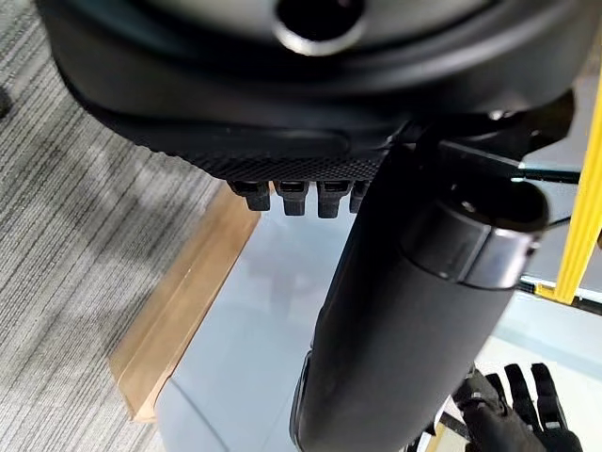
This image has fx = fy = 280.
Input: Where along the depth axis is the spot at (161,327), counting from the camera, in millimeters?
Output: Approx. 494 mm
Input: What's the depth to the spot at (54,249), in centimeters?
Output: Approx. 43.7 cm
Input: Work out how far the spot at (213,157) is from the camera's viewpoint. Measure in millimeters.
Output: Approx. 75 mm
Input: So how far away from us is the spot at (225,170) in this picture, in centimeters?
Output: Approx. 9.0 cm
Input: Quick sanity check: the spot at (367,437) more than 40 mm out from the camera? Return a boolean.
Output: True
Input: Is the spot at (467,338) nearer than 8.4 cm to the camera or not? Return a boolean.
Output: True
